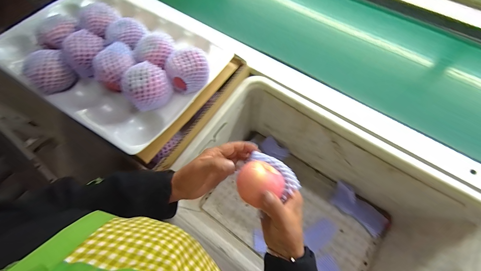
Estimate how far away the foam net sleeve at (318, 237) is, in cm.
57.3
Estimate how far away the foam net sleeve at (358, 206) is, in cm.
57.9
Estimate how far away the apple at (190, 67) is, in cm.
38.8
